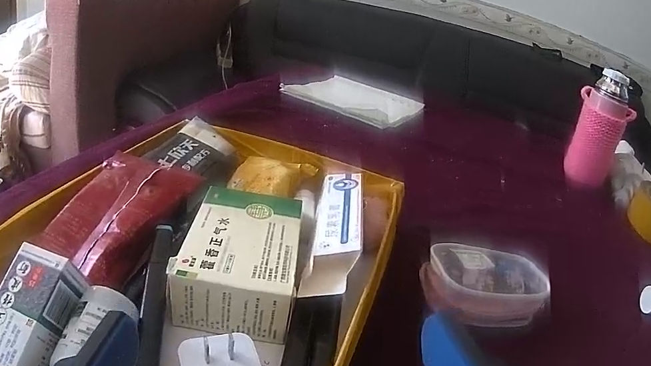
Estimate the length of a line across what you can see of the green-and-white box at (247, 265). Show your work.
Actual size ≈ 6.8 cm
Endpoints: (178, 254), (295, 273)
Size in pixels = √((295 − 178)² + (273 − 254)²) = 119 px
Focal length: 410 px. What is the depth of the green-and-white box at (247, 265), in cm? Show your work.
Depth = focal length × actual size ÷ size in pixels = 410 × 6.8 ÷ 119 = 23.4 cm
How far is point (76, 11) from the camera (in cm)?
107.2
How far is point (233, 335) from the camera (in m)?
0.206
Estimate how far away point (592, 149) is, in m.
0.483
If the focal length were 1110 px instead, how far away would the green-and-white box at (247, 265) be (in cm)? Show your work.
Depth = focal length × actual size ÷ size in pixels = 1110 × 6.8 ÷ 119 = 63.4 cm
